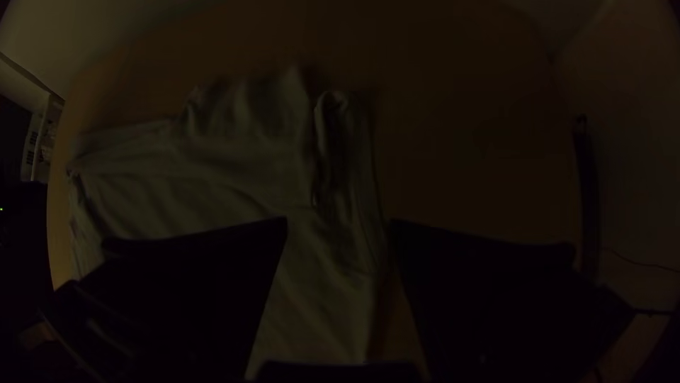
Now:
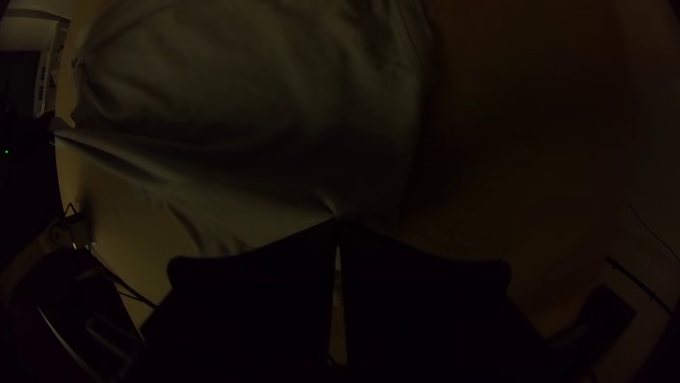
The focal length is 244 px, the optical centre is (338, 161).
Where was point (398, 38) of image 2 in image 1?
[359, 247]
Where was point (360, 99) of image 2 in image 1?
[331, 293]
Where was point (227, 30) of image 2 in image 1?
[221, 224]
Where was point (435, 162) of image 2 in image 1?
[390, 327]
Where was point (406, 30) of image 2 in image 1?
[365, 239]
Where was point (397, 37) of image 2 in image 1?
[357, 245]
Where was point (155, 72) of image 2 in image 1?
[159, 237]
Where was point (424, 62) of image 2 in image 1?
[379, 263]
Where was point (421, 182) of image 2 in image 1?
[380, 340]
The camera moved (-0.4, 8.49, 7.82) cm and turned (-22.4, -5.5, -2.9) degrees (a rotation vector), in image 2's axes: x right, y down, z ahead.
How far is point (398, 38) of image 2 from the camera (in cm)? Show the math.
In image 1: (359, 247)
Lens distortion: too large to triangulate
Depth by eye ≈ 16.3 cm
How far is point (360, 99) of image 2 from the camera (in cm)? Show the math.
In image 1: (331, 293)
Lens distortion: too large to triangulate
Depth by eye ≈ 17.6 cm
